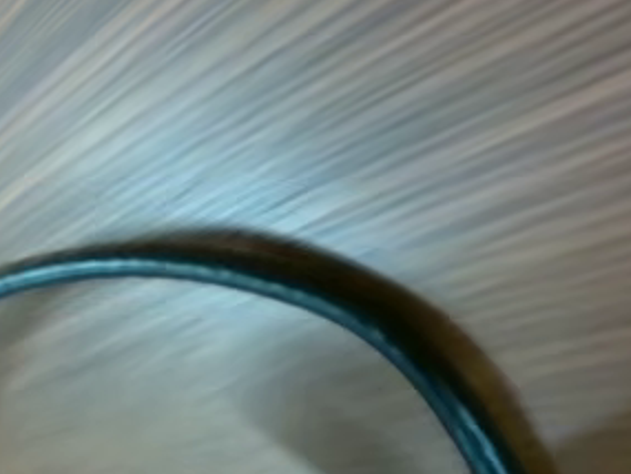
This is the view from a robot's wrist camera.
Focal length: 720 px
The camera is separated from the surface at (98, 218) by 12.2 cm.
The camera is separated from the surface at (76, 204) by 12.4 cm.
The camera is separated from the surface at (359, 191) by 9.7 cm.
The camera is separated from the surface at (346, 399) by 10.3 cm.
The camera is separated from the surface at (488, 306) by 9.2 cm.
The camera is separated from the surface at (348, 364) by 10.2 cm.
